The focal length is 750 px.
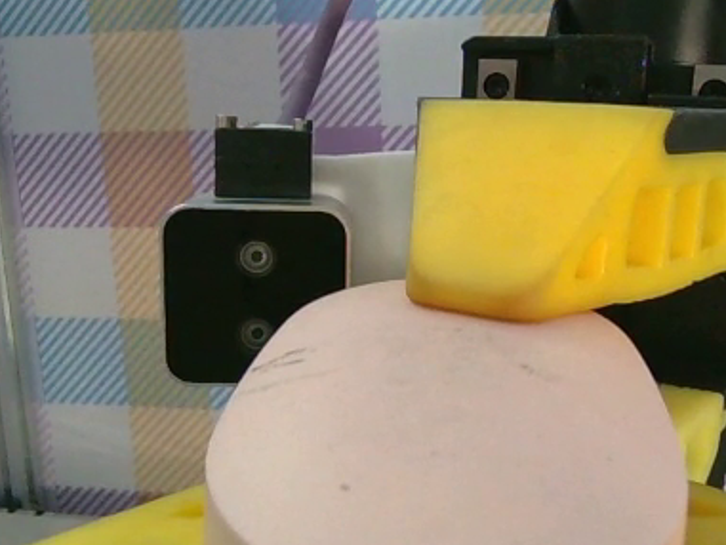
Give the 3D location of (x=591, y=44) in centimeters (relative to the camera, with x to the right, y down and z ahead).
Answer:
(4.5, -4.5, 14.0)

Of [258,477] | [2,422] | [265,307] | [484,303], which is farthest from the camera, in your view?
[2,422]

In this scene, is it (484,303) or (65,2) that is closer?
(484,303)

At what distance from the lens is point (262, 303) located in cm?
16.9

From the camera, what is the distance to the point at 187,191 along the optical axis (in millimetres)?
694

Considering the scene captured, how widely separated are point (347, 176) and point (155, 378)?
61.2 centimetres

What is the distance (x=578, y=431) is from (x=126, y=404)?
75.2 cm

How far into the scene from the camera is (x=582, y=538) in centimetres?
5.0

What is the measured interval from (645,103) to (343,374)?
100 mm

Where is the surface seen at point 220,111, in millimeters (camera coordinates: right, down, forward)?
(-125, -142, 669)

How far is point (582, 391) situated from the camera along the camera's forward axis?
65 mm

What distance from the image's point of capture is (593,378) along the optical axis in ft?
0.22

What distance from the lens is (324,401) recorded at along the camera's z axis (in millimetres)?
63

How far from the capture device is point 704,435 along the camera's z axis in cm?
11.7

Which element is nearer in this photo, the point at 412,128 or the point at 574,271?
the point at 574,271

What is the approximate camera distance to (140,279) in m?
0.73

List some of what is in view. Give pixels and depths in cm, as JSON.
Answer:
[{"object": "case", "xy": [443, 475], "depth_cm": 5.5}]

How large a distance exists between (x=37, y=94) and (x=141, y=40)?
0.12m
